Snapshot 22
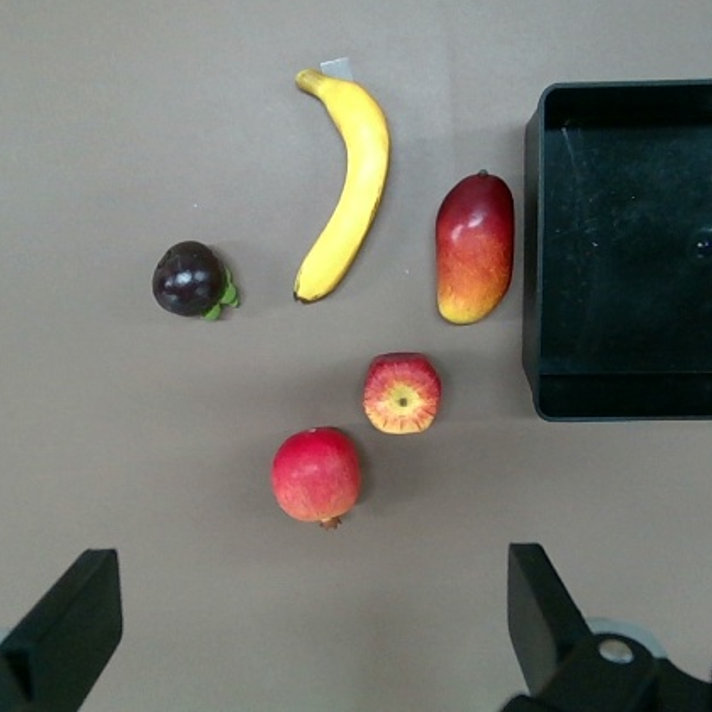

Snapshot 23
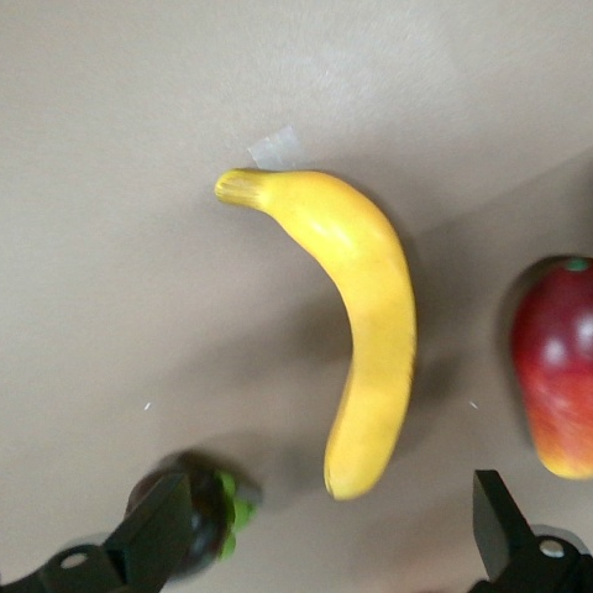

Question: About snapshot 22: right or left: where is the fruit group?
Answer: right

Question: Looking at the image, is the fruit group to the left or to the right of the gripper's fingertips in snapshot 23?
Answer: right

